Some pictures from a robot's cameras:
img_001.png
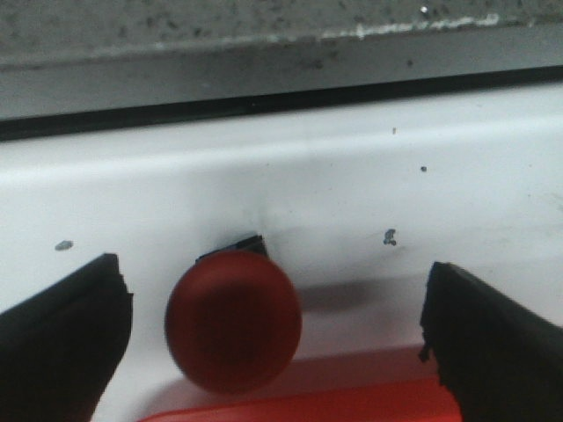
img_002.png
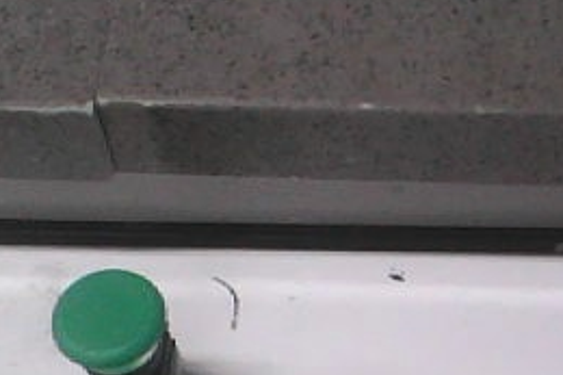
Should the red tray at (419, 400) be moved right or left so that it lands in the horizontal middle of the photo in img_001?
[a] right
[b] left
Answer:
b
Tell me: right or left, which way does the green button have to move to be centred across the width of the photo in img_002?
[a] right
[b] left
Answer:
a
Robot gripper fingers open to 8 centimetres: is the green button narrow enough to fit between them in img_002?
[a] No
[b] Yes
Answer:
b
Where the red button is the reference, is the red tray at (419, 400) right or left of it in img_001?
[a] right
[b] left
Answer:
a
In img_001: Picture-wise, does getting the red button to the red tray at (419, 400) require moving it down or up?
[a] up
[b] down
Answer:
b
